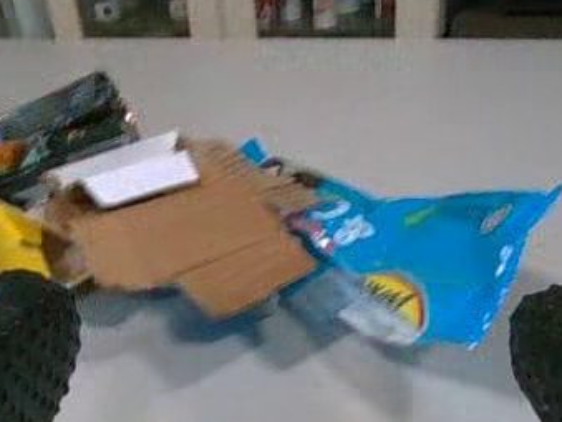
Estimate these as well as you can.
**Question:** how far is point (x=415, y=215) from point (x=481, y=2) in real life
Answer in cm. A rough figure will do.
**Answer:** 90 centimeters

**Question:** Could you estimate how far point (x=481, y=2) is from the camera, in cm? A rough figure will do.
**Answer:** 105 centimeters

**Question:** Now find how far point (x=297, y=321) is from point (x=262, y=230). Answer in cm. A rough figure will do.
**Answer:** 4 centimeters

